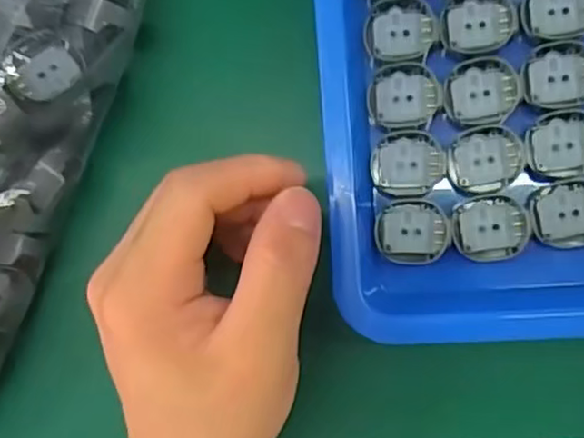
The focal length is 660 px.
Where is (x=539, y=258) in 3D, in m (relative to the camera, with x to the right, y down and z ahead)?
(0.094, 0.015, 0.253)

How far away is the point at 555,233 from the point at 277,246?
115mm

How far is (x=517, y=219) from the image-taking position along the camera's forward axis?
0.255 meters

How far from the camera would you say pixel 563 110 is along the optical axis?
255mm

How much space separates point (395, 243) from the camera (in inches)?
10.20

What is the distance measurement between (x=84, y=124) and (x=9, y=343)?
0.100 m

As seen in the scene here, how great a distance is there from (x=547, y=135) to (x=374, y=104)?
67 millimetres

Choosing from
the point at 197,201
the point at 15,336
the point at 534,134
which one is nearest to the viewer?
the point at 197,201

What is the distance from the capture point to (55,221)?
27.8 centimetres

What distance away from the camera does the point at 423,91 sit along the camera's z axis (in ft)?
0.857

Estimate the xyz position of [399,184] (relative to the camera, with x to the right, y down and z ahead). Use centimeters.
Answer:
(4.2, -1.3, 26.1)

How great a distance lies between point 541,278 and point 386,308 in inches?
2.37

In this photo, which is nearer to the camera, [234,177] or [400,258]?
[234,177]

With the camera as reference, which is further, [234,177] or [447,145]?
[447,145]

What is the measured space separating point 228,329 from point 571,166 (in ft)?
0.480

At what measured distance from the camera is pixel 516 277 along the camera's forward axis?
253mm

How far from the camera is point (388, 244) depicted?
259mm

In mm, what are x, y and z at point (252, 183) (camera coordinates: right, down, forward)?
(-13, -12, 219)

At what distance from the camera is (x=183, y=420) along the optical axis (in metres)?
0.211

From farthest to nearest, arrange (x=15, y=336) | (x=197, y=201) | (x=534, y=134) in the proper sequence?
(x=15, y=336) → (x=534, y=134) → (x=197, y=201)

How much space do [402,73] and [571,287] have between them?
0.342 ft

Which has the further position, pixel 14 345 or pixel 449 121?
pixel 14 345

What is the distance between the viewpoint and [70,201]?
11.04 inches
